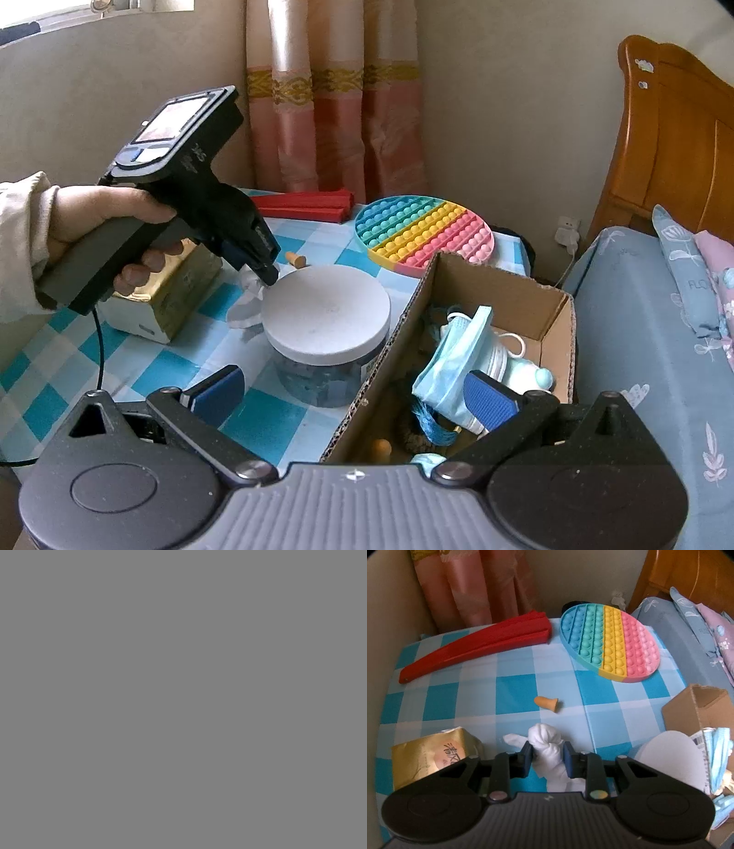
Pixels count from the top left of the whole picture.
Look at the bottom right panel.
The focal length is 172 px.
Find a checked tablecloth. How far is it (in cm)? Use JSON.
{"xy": [516, 687], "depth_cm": 21.8}
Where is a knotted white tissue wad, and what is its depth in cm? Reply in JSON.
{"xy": [547, 747], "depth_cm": 13.2}
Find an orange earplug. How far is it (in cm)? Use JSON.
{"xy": [547, 702], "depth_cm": 19.9}
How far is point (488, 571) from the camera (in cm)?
28.7
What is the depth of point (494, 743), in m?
0.183
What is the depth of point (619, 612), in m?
0.303
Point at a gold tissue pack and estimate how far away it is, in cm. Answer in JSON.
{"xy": [428, 757], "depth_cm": 11.2}
